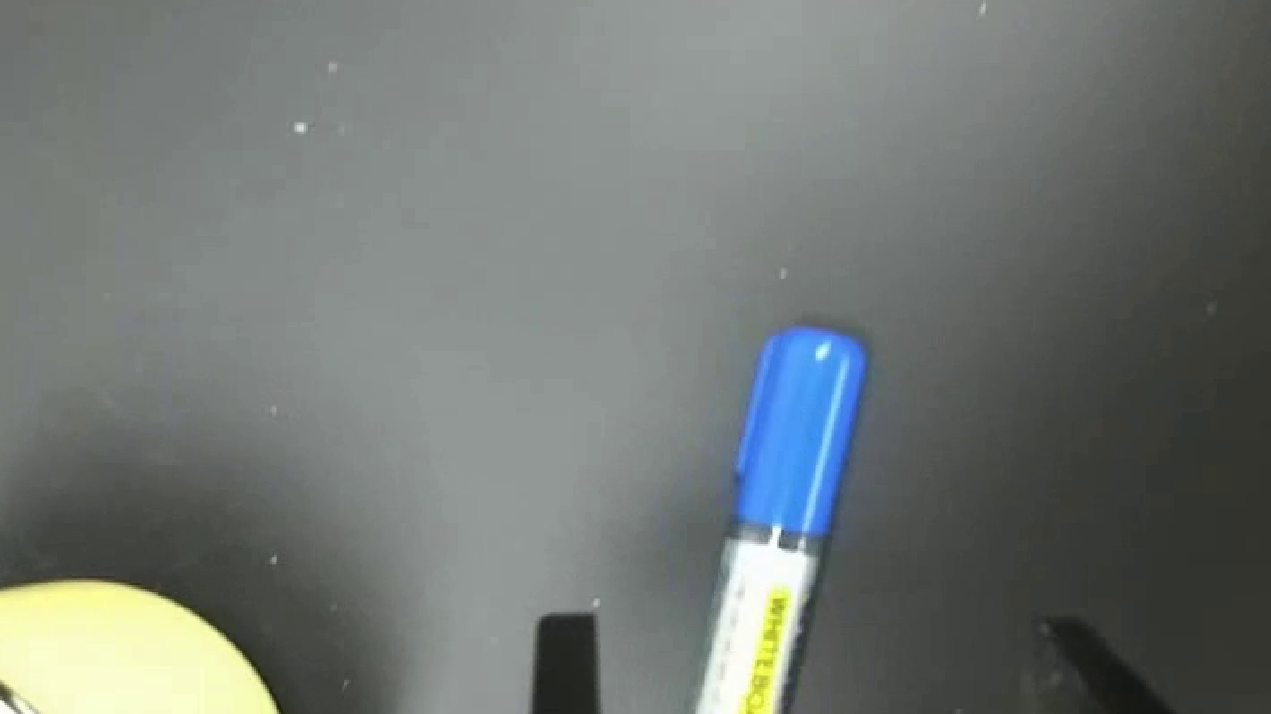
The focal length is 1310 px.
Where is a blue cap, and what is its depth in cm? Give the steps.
Pixel: (815, 360)
Edges: (776, 527), (820, 330)
Size in pixels = sqrt((820 - 776)**2 + (527 - 330)**2) = 202 px
Physical size ~ 3.7 cm
Distance = focal length * physical size / size in pixels = 1310 * 3.7 / 202 = 24.0 cm
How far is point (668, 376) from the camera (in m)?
0.25
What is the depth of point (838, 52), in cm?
24.4
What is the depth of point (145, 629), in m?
0.24
